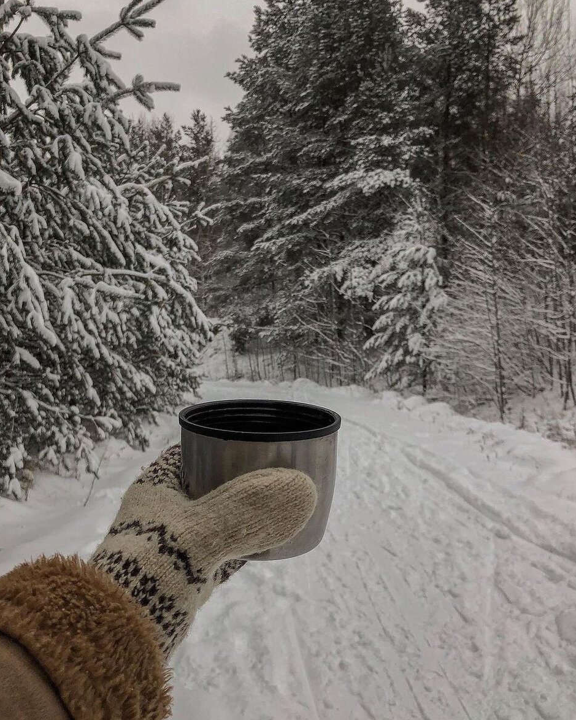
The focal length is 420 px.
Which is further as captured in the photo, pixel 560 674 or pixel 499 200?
pixel 499 200

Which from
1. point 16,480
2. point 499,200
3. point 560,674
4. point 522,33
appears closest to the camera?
point 560,674

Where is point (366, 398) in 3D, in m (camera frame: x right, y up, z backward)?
(1.63, -0.81, -8.64)

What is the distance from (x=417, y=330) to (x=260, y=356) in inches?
285

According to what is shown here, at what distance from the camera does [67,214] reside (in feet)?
10.5

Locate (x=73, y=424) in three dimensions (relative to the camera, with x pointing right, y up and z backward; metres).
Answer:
(-1.87, -0.57, -3.66)

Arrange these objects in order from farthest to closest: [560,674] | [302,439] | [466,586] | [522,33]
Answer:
[522,33] > [466,586] > [560,674] > [302,439]

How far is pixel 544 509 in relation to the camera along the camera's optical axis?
10.1ft

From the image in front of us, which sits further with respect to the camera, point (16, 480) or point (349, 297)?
point (349, 297)

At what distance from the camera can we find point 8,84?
2672 millimetres

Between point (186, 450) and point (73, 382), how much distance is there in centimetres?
310

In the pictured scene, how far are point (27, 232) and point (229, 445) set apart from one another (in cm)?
302

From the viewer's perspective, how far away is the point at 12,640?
572 mm

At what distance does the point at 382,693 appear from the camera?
1706 mm

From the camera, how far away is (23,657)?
56cm

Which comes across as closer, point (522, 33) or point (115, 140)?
point (115, 140)

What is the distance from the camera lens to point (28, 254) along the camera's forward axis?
312 centimetres

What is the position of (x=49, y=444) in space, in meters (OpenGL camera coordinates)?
(-1.94, -0.69, -3.41)

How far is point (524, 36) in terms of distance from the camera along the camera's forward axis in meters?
10.3

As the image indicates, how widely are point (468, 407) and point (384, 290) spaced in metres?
3.20

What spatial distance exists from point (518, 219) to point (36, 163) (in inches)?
343

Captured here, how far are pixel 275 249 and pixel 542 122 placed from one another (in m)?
6.37

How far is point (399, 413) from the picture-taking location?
7.12 m
